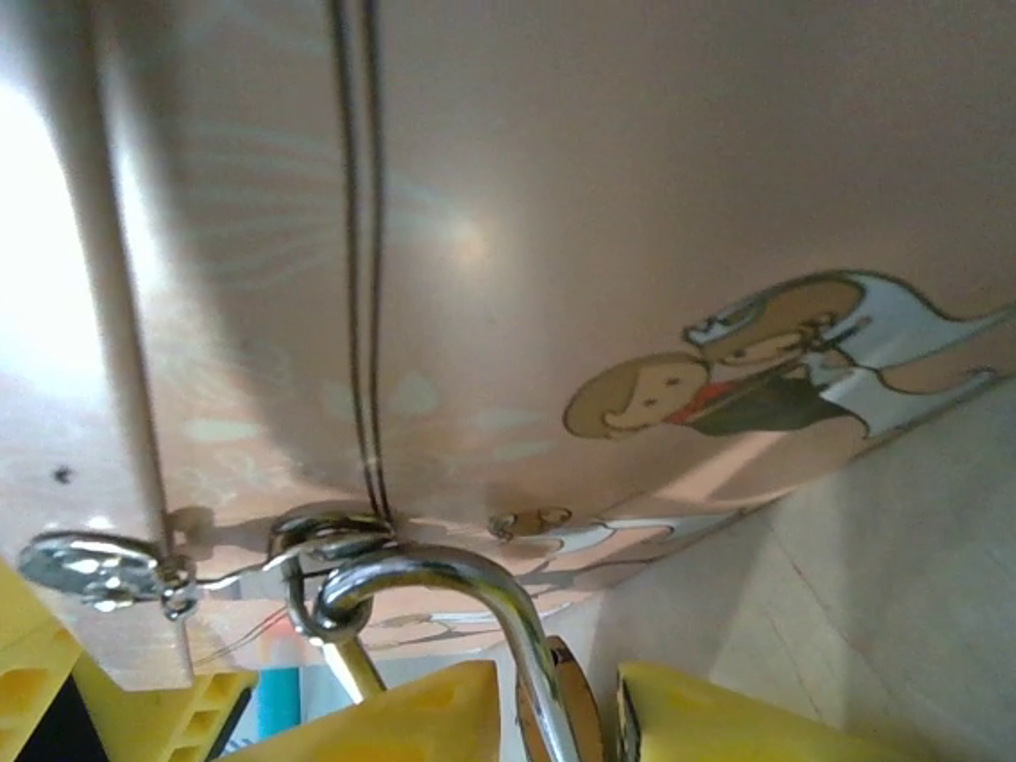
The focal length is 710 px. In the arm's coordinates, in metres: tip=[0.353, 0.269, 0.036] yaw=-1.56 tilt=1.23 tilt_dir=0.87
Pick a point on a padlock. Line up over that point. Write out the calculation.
Padlock: at (517, 618)
Going straight down, the gripper lands at: (557, 696)
Gap right in the image ≈ 0.008 m (measured parallel to the ground, though from here the point appears left of the landing spot)
Gap up in the image ≈ 0.011 m
Image right, in the arm's axes = (cos(yaw), sin(yaw)) = (cos(-1.56), sin(-1.56)) = (0.011, -1.000)
Image up, in the arm's axes = (-sin(yaw), cos(yaw)) = (1.000, 0.011)
Move = gap right × image right + gap up × image up = 0.008 × (0.011, -1.000) + 0.011 × (1.000, 0.011) = (0.011, -0.008) m
Goal = tip + move = (0.353, 0.269) + (0.011, -0.008) = (0.364, 0.261) m
Length of the move = √(0.011² + (-0.008)²) = 0.014 m
Lined up before the move (within 0.02 m)? 0.014 < 0.02, so yes
